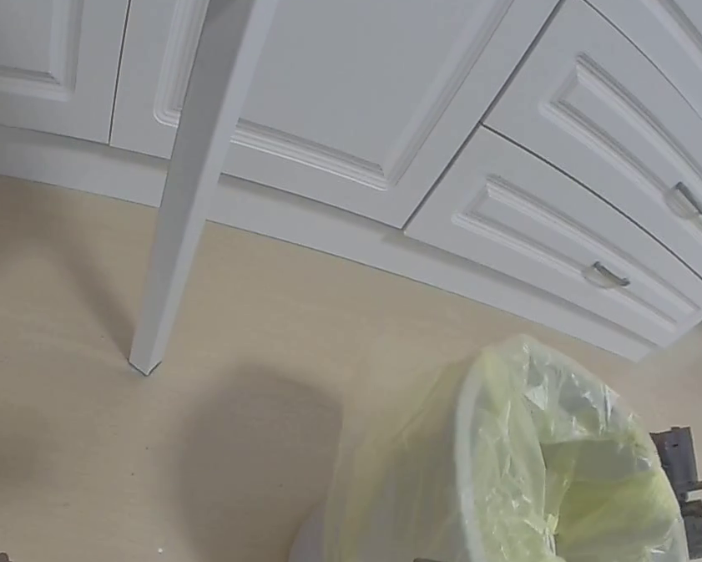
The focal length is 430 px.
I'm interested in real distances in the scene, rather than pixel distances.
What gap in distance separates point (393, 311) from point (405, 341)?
5.2cm

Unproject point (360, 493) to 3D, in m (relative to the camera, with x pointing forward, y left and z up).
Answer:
(0.217, -0.009, -0.110)

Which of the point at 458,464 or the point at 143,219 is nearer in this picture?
the point at 458,464

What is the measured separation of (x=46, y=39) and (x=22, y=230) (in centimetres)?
22.0

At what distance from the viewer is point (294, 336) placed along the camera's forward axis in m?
0.51

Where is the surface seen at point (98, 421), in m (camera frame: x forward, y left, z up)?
(0.322, 0.218, -0.122)

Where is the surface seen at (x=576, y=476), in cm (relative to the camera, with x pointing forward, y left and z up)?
(31.1, -18.2, -13.9)

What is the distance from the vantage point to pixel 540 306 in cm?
81.2

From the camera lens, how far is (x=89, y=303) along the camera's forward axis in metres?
0.40

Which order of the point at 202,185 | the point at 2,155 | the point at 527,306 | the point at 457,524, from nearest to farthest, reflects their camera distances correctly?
the point at 457,524
the point at 202,185
the point at 2,155
the point at 527,306

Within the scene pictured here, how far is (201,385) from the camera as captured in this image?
404 millimetres

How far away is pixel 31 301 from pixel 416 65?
47.7cm

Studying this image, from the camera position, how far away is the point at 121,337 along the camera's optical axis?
0.39m

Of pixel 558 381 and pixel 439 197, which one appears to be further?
pixel 439 197

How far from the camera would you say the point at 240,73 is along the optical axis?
0.699 ft

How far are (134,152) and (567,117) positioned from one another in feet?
1.72

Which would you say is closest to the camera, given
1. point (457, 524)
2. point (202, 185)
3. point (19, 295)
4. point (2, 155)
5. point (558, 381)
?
point (457, 524)

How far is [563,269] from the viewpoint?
2.417ft

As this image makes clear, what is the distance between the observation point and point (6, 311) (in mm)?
337

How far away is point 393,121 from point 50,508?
1.724ft

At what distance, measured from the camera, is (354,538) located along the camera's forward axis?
203mm

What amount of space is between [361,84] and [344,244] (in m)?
0.24

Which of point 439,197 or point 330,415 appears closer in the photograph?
point 330,415
